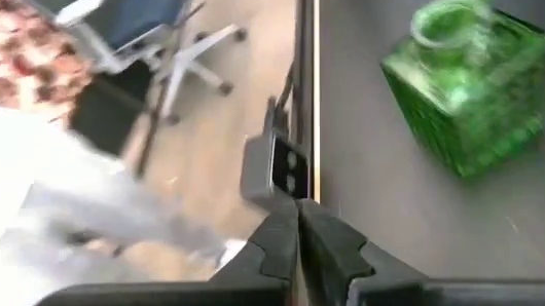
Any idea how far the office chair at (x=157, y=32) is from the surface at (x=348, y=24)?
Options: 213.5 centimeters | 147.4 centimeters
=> 147.4 centimeters
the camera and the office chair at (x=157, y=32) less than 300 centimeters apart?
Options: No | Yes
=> Yes
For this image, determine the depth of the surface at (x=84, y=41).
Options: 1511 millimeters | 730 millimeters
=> 1511 millimeters
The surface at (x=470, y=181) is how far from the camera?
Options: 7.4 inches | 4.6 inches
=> 7.4 inches
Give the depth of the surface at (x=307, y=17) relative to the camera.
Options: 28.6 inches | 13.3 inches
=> 13.3 inches
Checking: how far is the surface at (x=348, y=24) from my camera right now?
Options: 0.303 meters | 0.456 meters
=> 0.303 meters
